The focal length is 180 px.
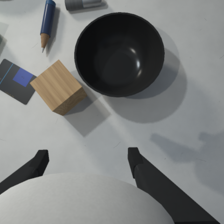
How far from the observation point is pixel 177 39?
1.072 feet

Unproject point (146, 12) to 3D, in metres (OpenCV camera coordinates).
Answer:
(0.062, -0.182, 0.335)

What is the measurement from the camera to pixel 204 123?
0.305 metres

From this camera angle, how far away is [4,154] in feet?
0.983

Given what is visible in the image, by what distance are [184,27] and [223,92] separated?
0.132 meters

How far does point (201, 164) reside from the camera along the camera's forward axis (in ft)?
0.970

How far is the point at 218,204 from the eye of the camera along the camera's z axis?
28.7cm

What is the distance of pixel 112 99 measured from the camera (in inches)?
12.28

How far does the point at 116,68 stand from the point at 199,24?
0.546 ft

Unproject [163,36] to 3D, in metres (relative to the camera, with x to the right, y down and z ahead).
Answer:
(0.090, -0.134, 0.328)

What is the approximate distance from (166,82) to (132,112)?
7.8 centimetres

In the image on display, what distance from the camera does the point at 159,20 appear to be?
0.332 meters

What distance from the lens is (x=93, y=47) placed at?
1.003 ft

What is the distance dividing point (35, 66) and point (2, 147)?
0.154m
